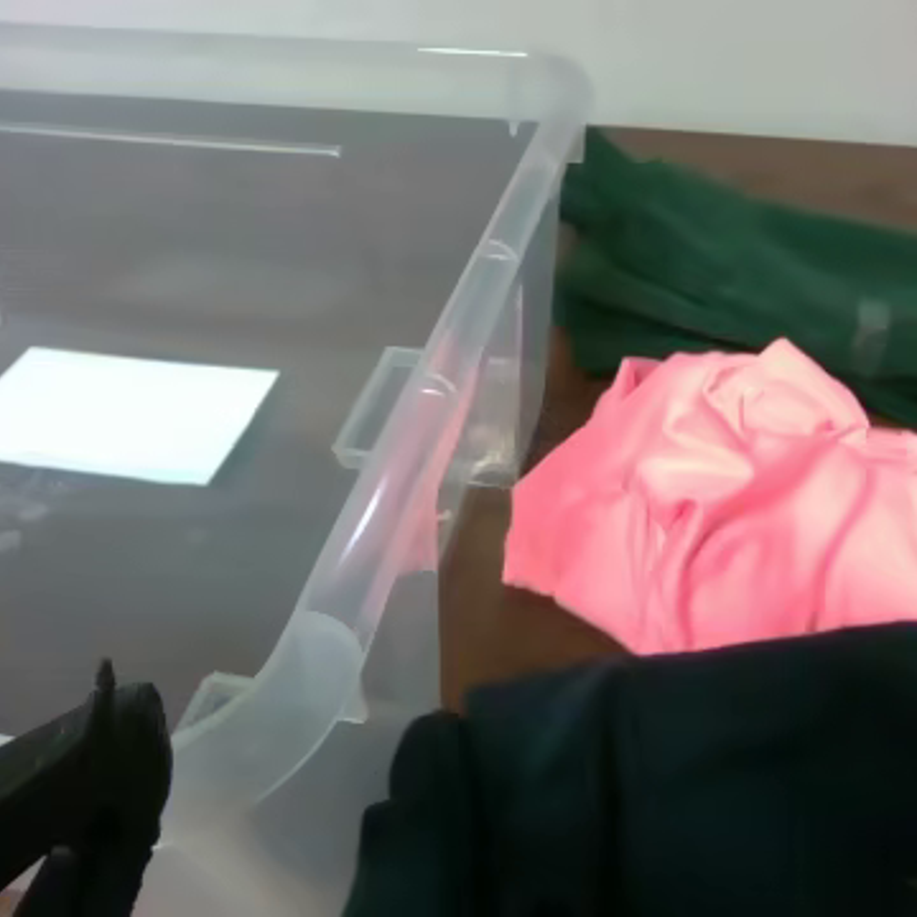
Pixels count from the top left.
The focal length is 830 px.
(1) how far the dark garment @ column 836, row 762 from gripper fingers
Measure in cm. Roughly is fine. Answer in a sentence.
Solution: The separation between the fingertips and the dark garment @ column 836, row 762 measures 12 cm.
